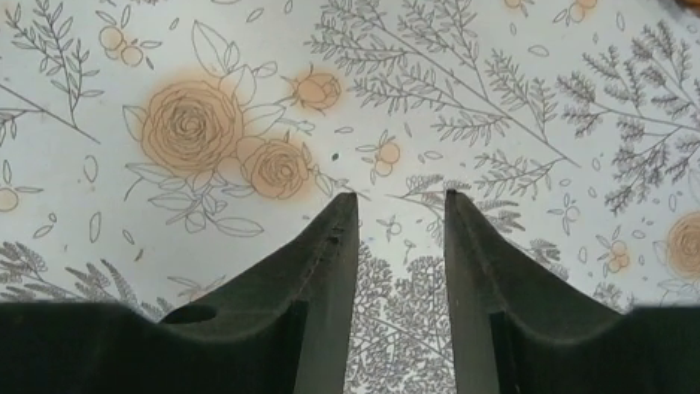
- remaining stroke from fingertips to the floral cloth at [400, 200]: 7.4 cm.
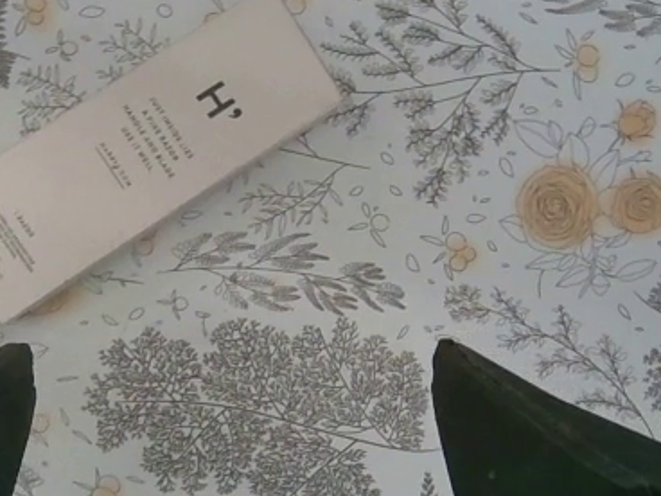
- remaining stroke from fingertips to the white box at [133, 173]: 12.6 cm.
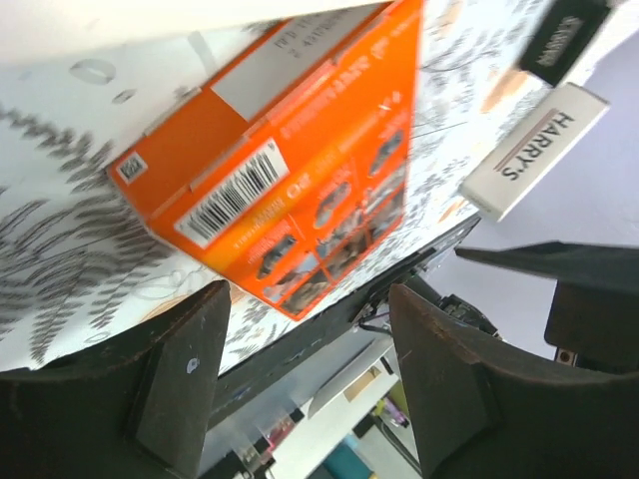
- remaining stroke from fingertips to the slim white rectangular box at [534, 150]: 26.8 cm.
